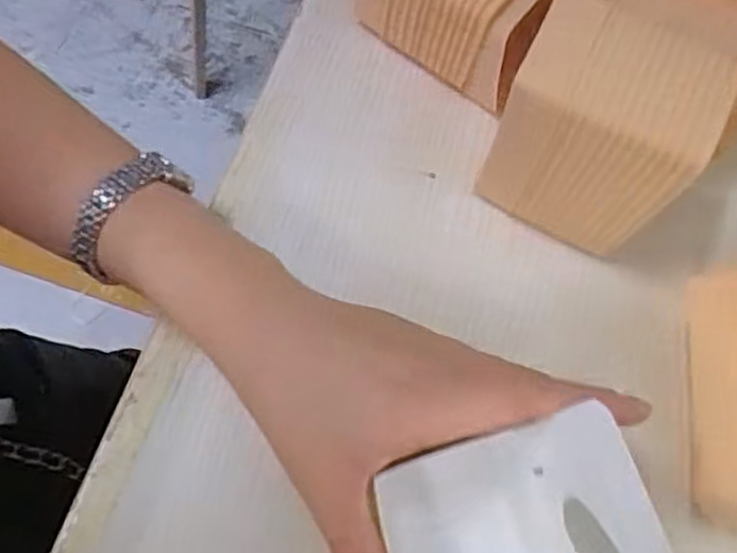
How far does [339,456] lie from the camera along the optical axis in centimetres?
29.7

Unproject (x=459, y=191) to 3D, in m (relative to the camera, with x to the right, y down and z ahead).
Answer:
(0.046, -0.044, 0.402)

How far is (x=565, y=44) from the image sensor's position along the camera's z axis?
12.50 inches

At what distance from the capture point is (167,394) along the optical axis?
34.7 cm

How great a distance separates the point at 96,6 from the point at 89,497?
1.176 metres

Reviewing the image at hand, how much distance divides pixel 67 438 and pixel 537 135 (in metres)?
0.310

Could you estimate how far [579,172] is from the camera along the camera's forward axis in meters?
0.345

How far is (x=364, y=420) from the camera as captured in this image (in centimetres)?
29.2

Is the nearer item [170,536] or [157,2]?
[170,536]

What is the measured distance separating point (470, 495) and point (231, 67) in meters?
1.087

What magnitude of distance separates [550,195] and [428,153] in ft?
0.242

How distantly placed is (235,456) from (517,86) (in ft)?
0.630

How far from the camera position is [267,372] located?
30.5 centimetres

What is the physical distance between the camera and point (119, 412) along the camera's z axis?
34.6cm

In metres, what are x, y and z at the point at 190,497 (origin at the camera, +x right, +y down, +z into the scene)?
(-0.074, 0.090, 0.331)

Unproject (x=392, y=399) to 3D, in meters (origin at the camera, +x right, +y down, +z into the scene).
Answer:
(0.008, 0.043, 0.288)

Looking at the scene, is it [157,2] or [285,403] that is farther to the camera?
[157,2]

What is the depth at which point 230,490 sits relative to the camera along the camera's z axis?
33.2cm

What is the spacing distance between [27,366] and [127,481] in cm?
21.3

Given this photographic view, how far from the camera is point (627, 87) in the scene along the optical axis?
0.316 m
